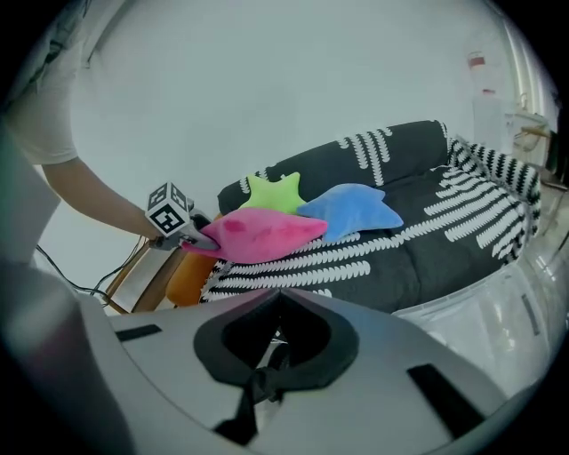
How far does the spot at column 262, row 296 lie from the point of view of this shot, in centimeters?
8.9 cm.
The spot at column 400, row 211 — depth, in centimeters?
42.8 cm.
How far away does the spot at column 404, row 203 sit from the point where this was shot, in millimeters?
449 mm.
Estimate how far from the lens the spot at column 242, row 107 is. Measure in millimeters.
561 mm.
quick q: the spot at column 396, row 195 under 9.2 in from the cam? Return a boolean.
False
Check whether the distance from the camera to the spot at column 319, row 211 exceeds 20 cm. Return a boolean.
True
